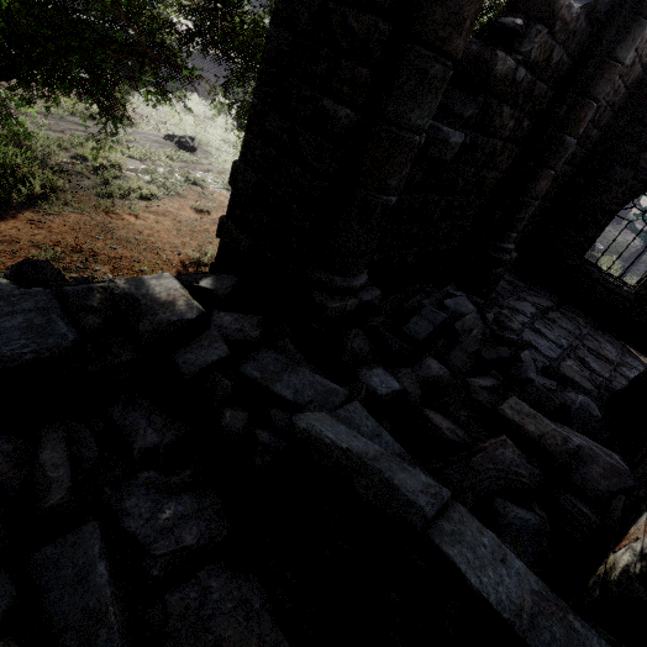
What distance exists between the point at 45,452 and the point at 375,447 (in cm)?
251

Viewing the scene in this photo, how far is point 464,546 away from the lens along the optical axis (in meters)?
2.25

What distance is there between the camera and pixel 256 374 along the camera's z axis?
3.74 metres

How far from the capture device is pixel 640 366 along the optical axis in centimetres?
911

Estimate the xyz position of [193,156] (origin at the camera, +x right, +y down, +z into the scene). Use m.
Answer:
(-4.04, -5.23, 12.49)

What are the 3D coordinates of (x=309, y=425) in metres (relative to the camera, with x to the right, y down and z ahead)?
(-0.09, 0.70, 2.73)

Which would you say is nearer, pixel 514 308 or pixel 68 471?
pixel 68 471

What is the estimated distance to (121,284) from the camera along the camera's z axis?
4.01 meters

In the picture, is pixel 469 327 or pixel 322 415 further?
pixel 469 327

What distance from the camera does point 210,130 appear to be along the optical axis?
1573cm

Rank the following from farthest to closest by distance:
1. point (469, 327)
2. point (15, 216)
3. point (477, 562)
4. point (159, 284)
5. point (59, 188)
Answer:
point (59, 188)
point (15, 216)
point (469, 327)
point (159, 284)
point (477, 562)

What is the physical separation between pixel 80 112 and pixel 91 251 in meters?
7.78

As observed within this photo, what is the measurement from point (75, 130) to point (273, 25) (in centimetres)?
986

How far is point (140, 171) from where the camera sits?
10.4m

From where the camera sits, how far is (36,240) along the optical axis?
22.0 ft

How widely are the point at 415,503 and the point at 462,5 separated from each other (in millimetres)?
3694

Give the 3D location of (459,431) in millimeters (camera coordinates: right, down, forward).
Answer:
(1381, 1089, 3927)

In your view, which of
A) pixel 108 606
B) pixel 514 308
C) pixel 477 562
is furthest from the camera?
pixel 514 308

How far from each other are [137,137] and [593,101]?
11.7 meters

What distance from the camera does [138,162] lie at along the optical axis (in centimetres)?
1072

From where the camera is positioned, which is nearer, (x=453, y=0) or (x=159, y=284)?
(x=453, y=0)

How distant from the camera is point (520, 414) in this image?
14.0 ft

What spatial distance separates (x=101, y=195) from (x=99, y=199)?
1.50 ft
